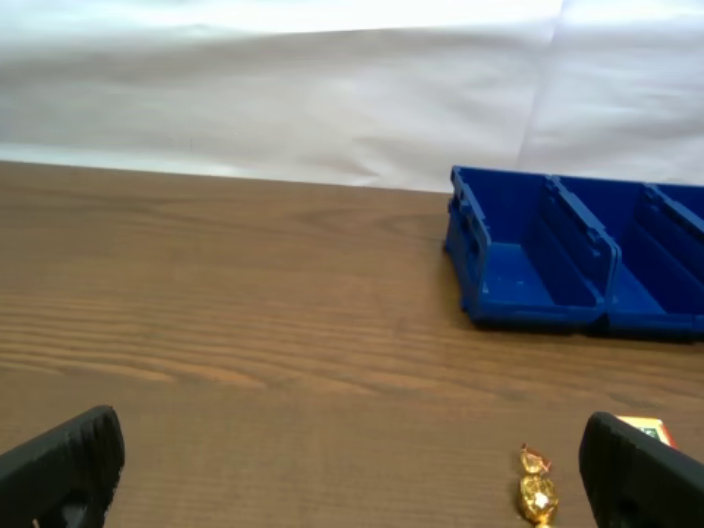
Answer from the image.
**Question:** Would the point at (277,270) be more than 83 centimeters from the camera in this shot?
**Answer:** no

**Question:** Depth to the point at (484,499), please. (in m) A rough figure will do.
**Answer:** 0.26 meters

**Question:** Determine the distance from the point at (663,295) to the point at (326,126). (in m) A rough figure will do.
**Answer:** 0.39 meters

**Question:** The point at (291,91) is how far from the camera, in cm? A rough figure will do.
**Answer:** 55 centimeters

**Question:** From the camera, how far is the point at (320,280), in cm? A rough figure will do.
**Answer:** 44 centimeters

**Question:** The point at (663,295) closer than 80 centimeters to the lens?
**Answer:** yes

